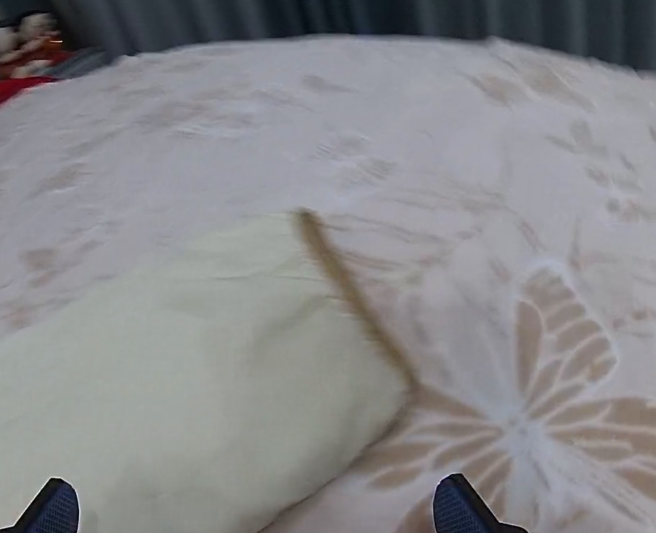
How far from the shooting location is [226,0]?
1.119 metres

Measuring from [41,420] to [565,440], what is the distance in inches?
9.01

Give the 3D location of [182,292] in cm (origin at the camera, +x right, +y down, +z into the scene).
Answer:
(-7.5, 1.2, 22.2)

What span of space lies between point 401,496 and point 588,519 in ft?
0.218

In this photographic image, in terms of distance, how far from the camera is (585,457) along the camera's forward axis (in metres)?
0.127

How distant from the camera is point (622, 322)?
0.167m

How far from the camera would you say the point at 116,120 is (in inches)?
20.16

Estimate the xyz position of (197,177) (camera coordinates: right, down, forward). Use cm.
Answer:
(-9.5, -6.9, 32.2)

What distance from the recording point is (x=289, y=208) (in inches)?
10.44

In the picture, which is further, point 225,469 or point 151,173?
point 151,173

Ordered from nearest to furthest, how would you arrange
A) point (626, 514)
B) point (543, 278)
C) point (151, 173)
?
point (626, 514)
point (543, 278)
point (151, 173)

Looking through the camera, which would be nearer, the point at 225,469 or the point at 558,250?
the point at 225,469

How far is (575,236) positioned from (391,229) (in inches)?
3.95

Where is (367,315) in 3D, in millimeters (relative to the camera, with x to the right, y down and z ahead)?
(17, 21, 189)

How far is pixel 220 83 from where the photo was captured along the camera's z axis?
510 millimetres

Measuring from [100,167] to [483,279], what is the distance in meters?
0.372

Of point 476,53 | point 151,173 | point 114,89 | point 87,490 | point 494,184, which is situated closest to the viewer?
point 87,490

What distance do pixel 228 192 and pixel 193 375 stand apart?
0.489 ft

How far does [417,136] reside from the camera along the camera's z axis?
0.312 meters

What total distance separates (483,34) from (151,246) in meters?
0.895

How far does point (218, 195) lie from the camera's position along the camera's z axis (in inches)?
11.60

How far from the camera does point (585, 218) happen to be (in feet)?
0.721
